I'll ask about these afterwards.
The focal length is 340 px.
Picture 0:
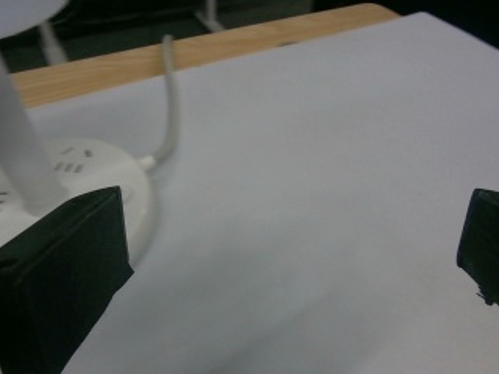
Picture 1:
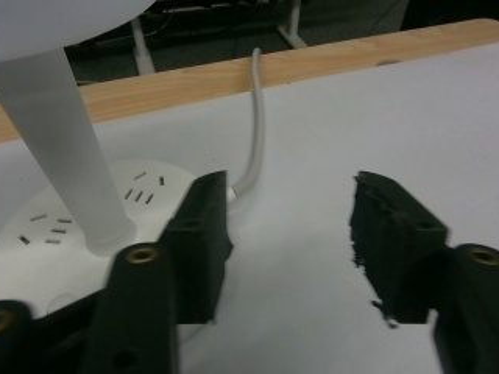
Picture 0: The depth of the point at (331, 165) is 28.6cm.
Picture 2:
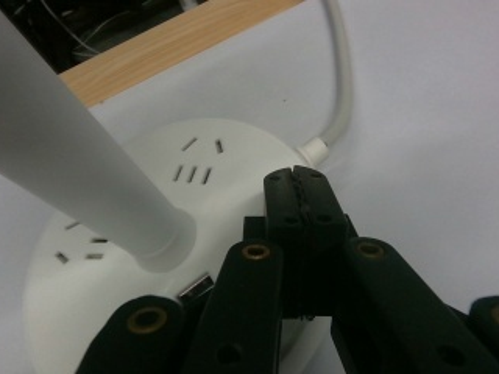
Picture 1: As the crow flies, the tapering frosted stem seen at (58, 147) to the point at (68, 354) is 7.9cm.
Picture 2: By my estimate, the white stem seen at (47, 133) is 7.0cm from the camera.
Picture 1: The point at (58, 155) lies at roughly 12.2cm from the camera.
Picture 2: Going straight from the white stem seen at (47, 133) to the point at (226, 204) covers 6.5cm.
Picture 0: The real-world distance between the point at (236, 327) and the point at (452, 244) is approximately 17.1cm.
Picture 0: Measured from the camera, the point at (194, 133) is 29.7cm away.
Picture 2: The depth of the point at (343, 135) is 16.1cm.
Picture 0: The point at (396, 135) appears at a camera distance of 32.1cm.
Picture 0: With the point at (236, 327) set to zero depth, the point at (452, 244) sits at 5.1cm.
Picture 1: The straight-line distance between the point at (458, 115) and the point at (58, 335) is 33.4cm.
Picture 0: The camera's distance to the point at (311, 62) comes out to 39.0cm.
